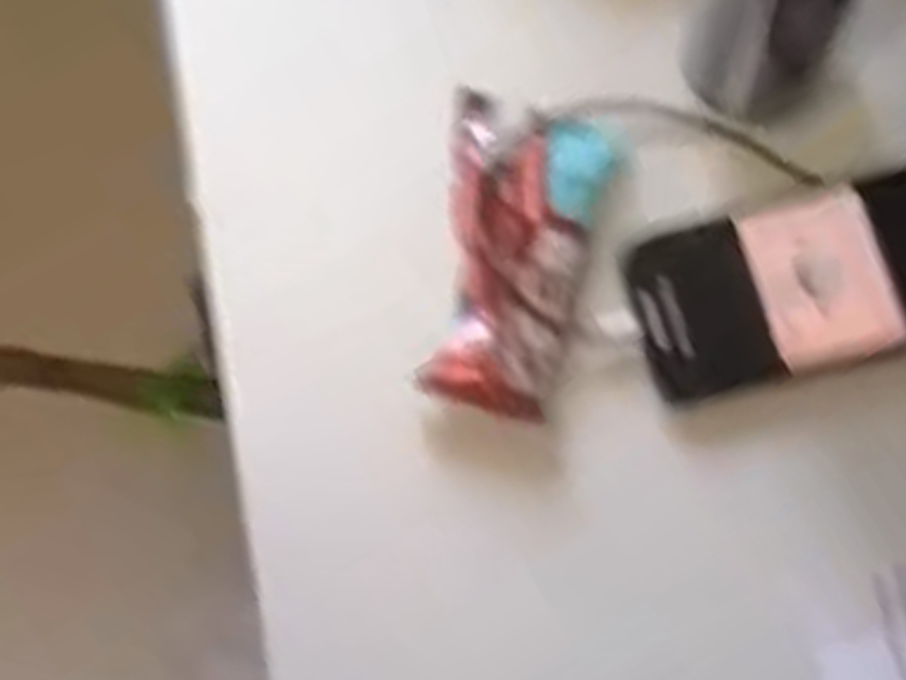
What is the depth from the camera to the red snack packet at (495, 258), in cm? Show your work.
Opposite edges: (532, 117), (489, 415)
Actual span across the view ≈ 12.0 cm
Span in pixels = sqrt((532 - 489)^2 + (415 - 117)^2) = 301 px
Focal length ≈ 1750 px
Depth = focal length * actual span / span in pixels = 1750 * 12.0 / 301 = 69.8 cm
